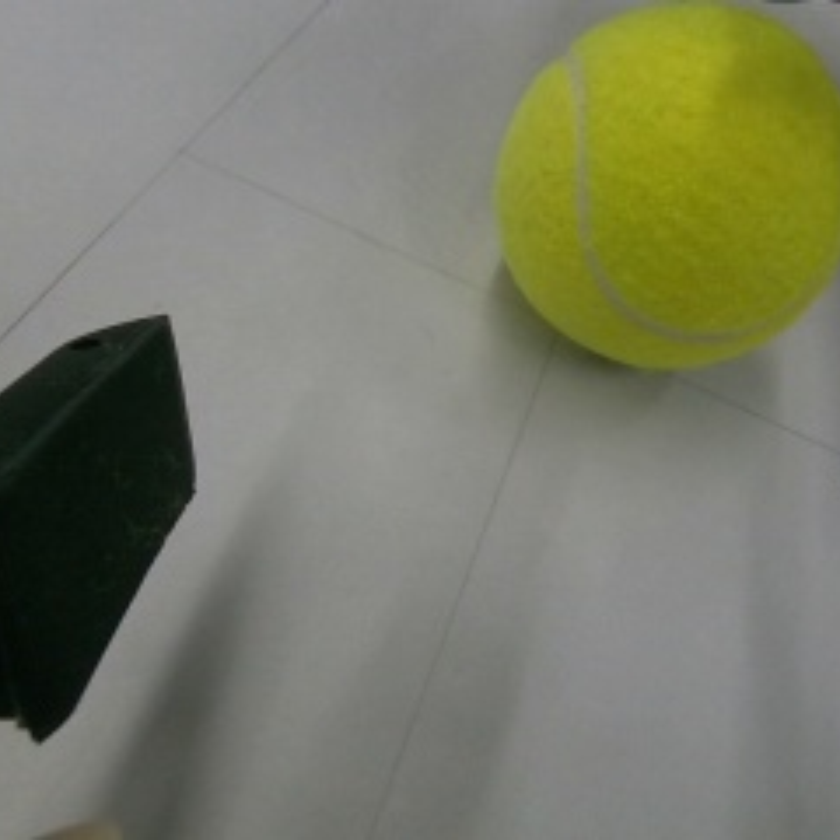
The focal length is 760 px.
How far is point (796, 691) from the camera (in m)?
0.14
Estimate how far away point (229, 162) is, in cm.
17.1
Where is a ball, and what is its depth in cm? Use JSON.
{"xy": [680, 187], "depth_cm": 11.9}
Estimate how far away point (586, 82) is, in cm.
12.8
